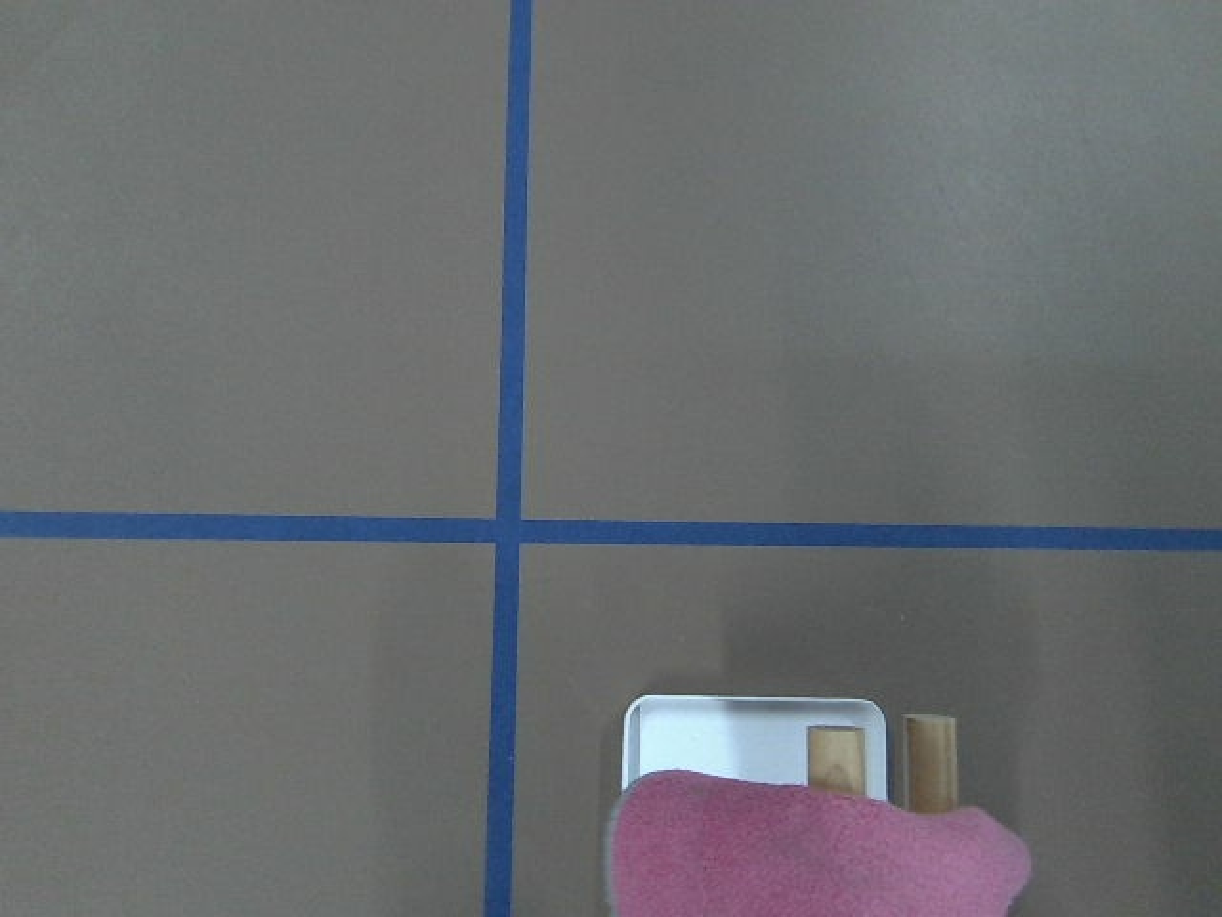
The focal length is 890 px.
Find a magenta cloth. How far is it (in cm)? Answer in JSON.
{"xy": [707, 845], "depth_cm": 23.6}
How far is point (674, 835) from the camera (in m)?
0.244
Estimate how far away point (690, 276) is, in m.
0.398
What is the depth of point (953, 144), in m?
0.429
